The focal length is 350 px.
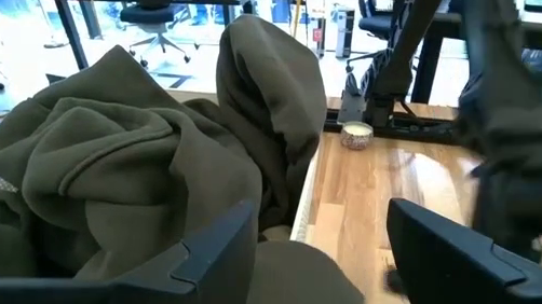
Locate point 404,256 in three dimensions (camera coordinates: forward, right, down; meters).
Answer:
(0.090, 0.035, 0.027)

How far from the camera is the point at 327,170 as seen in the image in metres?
0.650

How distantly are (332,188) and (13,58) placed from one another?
3.949 m

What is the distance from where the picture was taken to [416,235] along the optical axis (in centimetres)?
8.3

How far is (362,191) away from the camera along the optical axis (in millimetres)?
597

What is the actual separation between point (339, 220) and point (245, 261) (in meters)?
0.472

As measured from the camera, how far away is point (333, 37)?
3449mm

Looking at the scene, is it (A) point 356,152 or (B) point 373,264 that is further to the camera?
(A) point 356,152

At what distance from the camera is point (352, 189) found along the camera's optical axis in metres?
0.603

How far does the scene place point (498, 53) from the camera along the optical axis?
0.321m

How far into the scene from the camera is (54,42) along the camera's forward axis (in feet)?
11.149

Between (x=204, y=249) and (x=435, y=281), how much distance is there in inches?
1.99

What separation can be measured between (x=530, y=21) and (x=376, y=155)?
0.548 m

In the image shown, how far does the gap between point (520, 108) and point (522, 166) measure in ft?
0.183

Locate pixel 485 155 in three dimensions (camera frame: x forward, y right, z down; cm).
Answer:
(31.2, 19.7, 0.4)

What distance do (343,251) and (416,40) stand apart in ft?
1.199

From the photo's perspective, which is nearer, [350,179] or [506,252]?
[506,252]

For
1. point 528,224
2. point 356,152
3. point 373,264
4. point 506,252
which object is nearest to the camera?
point 506,252

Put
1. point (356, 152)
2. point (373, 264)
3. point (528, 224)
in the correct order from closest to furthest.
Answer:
point (528, 224)
point (373, 264)
point (356, 152)

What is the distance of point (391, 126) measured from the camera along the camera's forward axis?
0.737 metres

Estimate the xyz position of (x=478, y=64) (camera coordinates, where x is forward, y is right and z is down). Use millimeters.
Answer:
(335, 204, -86)

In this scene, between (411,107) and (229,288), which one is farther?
(411,107)

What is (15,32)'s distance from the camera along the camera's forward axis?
134.19 inches
